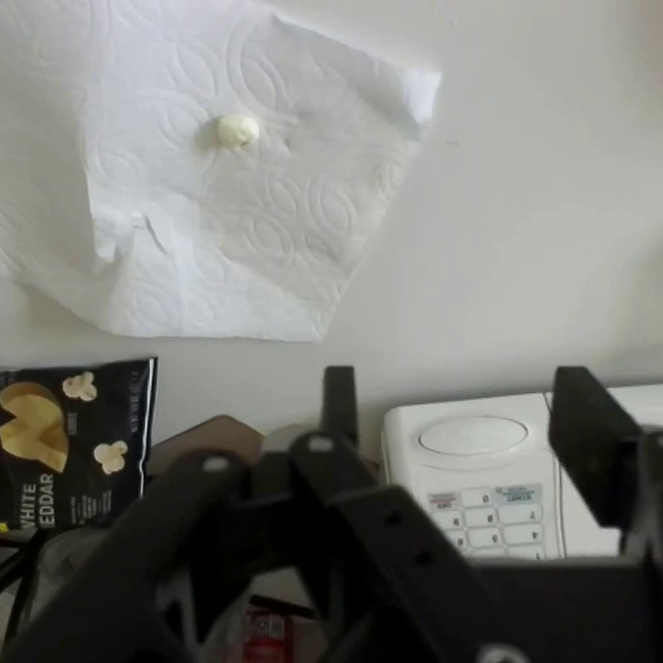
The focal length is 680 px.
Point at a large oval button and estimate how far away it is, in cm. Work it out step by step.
Pixel: (472, 436)
Endpoints: (418, 438), (527, 432)
Apparent size = sqrt((527 - 418)^2 + (438 - 432)^2) = 109 px
Real size ≈ 6.6 cm
Distance = focal length * real size / apparent size = 680 * 6.6 / 109 = 41.2 cm
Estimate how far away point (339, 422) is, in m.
0.137
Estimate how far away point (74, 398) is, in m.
0.402
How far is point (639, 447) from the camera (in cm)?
12.6
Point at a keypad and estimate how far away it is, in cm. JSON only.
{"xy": [485, 521], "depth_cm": 37.3}
